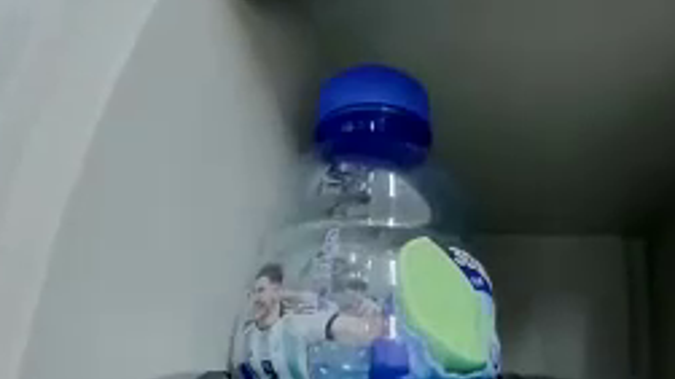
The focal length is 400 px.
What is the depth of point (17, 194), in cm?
7.8
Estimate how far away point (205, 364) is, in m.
0.103
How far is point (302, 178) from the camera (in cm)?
12.2
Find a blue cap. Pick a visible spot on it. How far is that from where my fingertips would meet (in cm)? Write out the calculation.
Where the fingertips would meet: pixel (337, 359), depth ≈ 10.7 cm
Blue cap: pixel (372, 111), depth ≈ 12.5 cm
Ahead = object depth − fingertip depth = 12.5 − 10.7 = 1.8 cm
Right of the fingertips ≈ 1.0 cm
Down from the fingertips ≈ -7.1 cm
Distance = √(ahead² + right² + down²) = √(1.8² + 1.0² + (-7.1)²) = 7.4 cm
